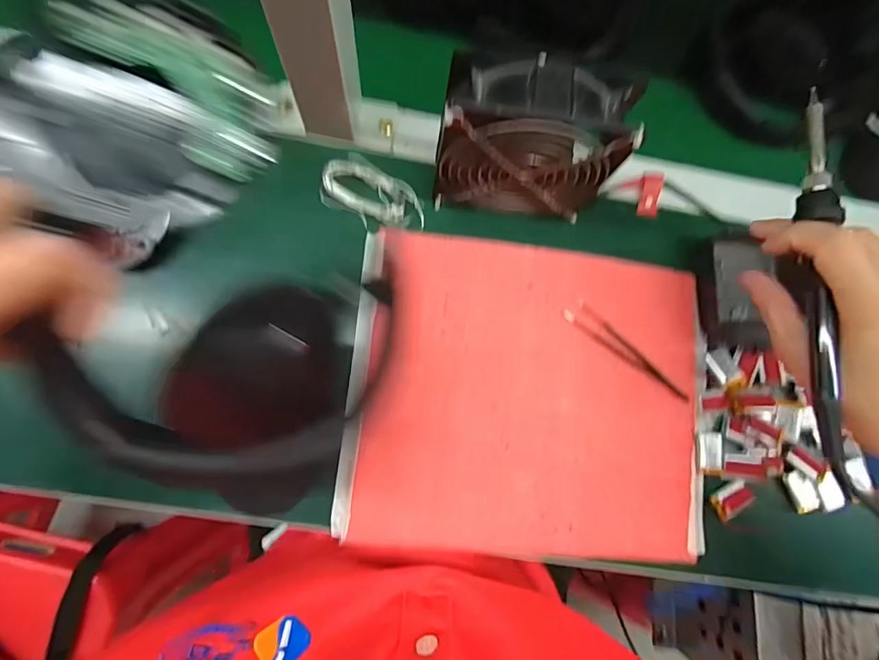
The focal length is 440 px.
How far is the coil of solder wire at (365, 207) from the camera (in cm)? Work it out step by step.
Edges: (322, 167), (424, 226)
Actual size across the line of sight ~ 9.5 cm
Apparent size = sqrt((424 - 322)**2 + (226 - 167)**2) = 118 px
Depth = focal length * actual size / apparent size = 440 * 9.5 / 118 = 35.4 cm
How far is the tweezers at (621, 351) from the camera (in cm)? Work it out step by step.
Edges: (564, 309), (690, 398)
Actual size across the line of sight ~ 12.2 cm
Apparent size = sqrt((690 - 564)**2 + (398 - 309)**2) = 154 px
Depth = focal length * actual size / apparent size = 440 * 12.2 / 154 = 34.9 cm
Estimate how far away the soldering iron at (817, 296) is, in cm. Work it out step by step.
Edges: (815, 84), (830, 468)
Actual size across the line of sight ~ 21.9 cm
Apparent size = sqrt((830 - 815)**2 + (468 - 84)**2) = 384 px
Depth = focal length * actual size / apparent size = 440 * 21.9 / 384 = 25.1 cm
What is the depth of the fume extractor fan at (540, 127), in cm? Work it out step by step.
Edges: (438, 140), (643, 139)
Actual size across the line of sight ~ 14.4 cm
Apparent size = sqrt((643 - 438)**2 + (140 - 139)**2) = 205 px
Depth = focal length * actual size / apparent size = 440 * 14.4 / 205 = 30.9 cm
